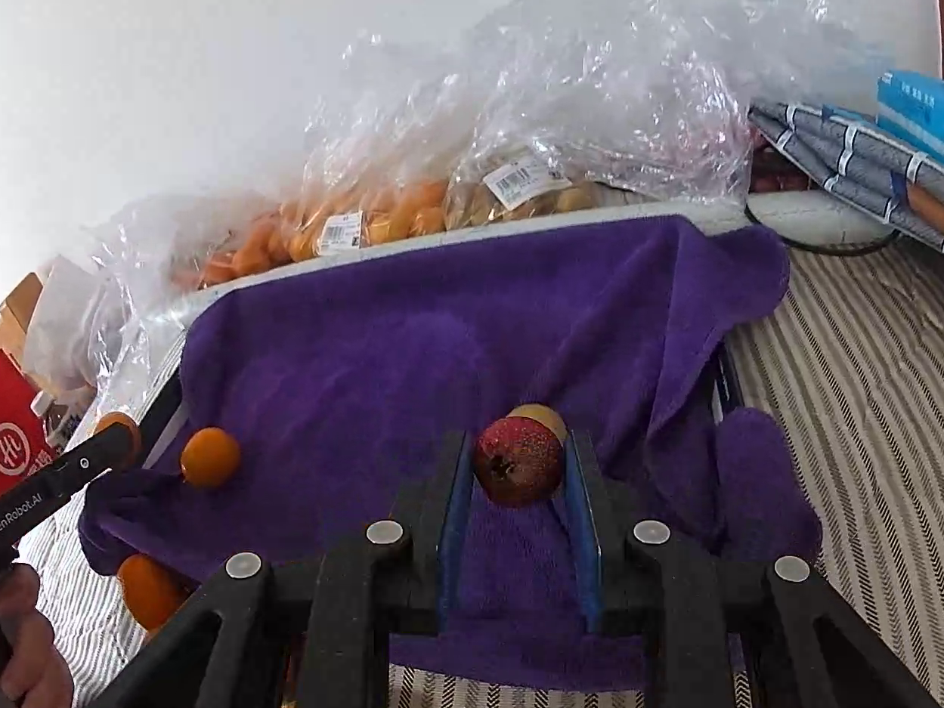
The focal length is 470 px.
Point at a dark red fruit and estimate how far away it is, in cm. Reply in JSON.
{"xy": [518, 453], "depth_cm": 11.2}
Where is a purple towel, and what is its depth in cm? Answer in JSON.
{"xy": [338, 375], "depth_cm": 25.1}
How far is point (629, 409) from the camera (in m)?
0.177
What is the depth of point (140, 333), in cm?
30.6
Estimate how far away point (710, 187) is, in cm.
22.9
